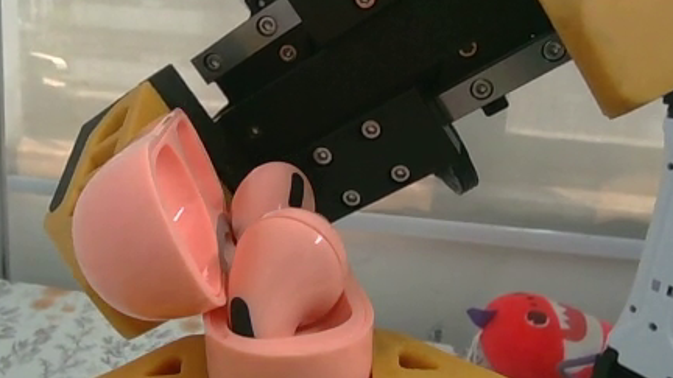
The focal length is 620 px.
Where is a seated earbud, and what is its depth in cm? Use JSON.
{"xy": [290, 269], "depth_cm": 7.6}
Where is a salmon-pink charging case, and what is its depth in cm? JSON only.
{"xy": [151, 234], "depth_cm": 7.9}
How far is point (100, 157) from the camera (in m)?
0.139
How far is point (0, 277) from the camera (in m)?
0.892
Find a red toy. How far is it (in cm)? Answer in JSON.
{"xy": [539, 343], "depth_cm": 62.4}
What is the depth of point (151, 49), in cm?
83.9
